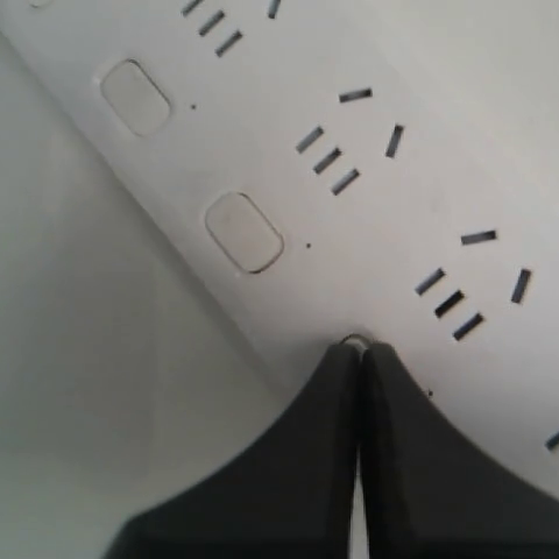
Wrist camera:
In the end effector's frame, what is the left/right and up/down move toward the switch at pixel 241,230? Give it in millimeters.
You'd move 26mm left and 34mm up.
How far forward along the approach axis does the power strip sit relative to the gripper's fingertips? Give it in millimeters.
That'd be 31mm.
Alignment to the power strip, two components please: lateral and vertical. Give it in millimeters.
About 21mm left and 58mm up.
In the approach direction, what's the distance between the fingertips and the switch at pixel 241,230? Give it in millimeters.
About 22mm.
